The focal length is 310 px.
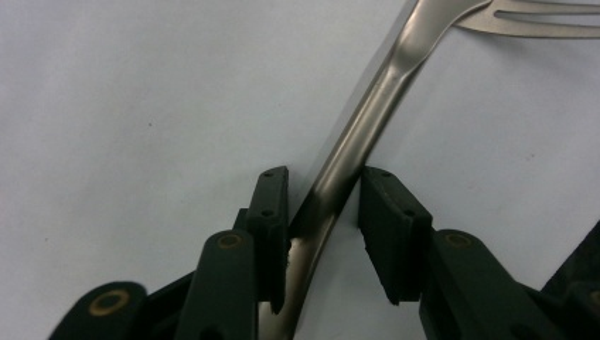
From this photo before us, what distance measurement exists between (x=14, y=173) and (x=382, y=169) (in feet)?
0.426

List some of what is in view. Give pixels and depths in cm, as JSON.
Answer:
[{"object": "fork tines", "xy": [542, 29], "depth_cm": 9.9}, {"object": "knife handle", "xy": [354, 142], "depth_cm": 10.5}]

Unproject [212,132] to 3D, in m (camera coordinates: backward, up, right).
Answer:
(-0.105, 0.013, -0.030)

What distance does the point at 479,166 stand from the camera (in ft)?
0.350

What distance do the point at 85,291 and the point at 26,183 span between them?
0.044m

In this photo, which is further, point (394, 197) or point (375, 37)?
point (375, 37)

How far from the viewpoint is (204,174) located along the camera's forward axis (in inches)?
4.24

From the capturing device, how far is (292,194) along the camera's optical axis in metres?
0.109

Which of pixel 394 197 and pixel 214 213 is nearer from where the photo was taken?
pixel 394 197

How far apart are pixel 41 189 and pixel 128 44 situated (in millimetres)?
60

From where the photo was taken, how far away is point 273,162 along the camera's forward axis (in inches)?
4.21

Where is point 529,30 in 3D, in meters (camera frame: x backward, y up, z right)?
(-0.098, 0.045, 0.074)

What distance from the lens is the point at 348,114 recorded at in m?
0.104

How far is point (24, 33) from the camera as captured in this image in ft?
0.331

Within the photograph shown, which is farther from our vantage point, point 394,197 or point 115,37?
point 115,37

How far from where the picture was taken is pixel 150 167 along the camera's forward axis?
0.352ft

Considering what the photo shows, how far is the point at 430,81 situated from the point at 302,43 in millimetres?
45

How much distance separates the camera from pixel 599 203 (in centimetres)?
10.9
